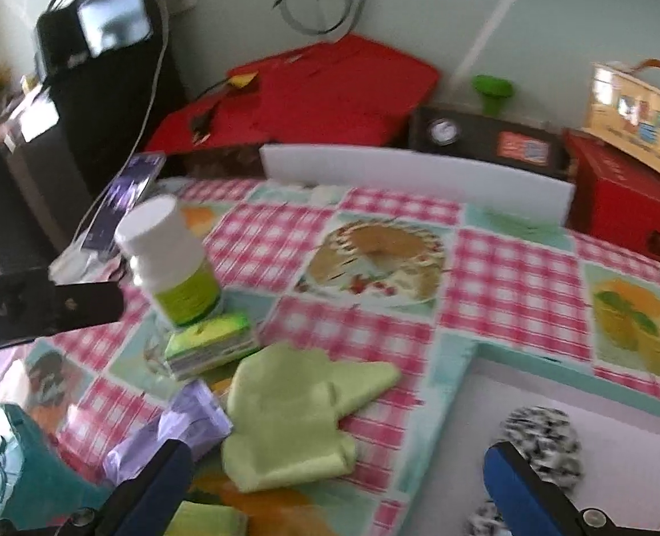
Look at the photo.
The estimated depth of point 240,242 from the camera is 34.7 cm.
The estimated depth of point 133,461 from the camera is 16.5 cm.
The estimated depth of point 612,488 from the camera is 12.3 cm.
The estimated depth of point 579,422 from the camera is 16.0 cm.
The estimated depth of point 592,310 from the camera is 22.8 cm.
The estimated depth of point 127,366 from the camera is 24.5 cm.
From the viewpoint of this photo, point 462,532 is 12.8 cm away.
